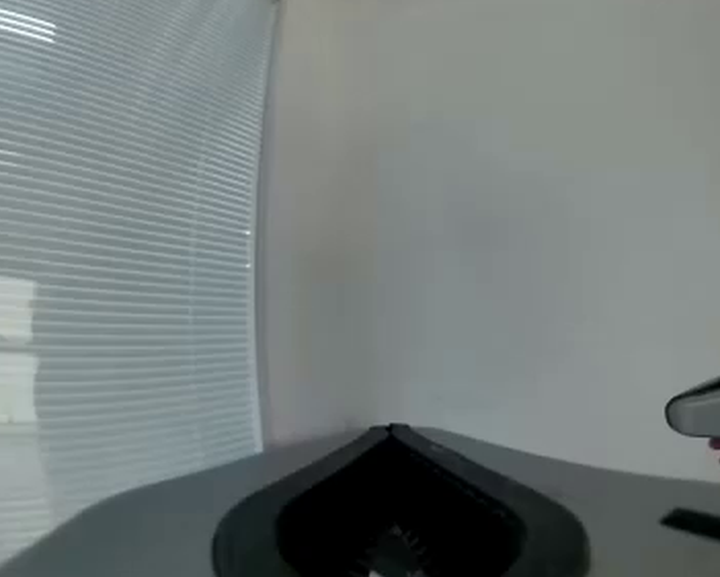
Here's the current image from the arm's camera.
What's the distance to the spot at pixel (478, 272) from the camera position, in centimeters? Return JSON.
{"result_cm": 68.4}

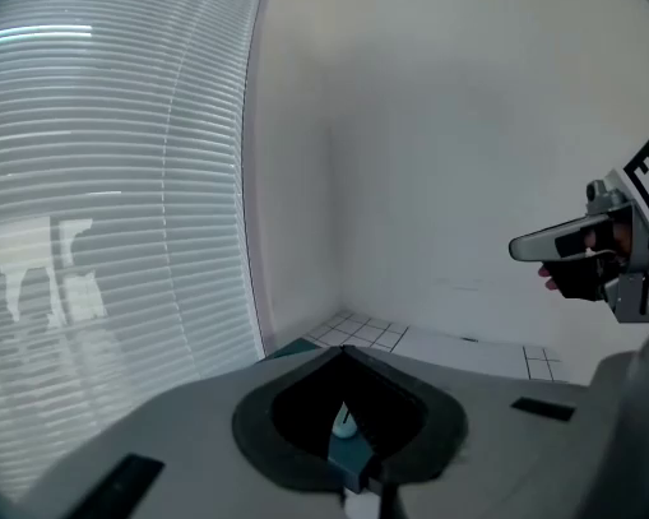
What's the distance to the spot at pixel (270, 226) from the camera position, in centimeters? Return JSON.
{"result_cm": 42.2}

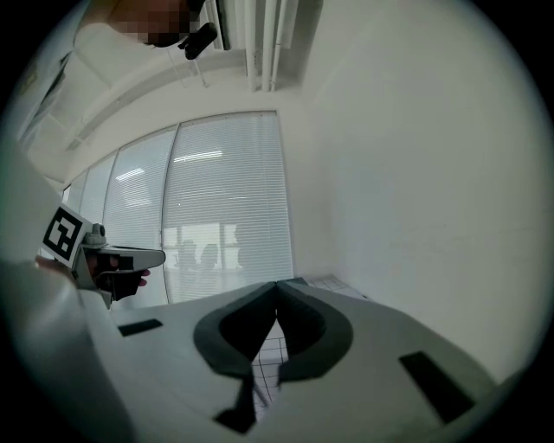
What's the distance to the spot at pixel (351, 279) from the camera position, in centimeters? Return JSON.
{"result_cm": 65.6}

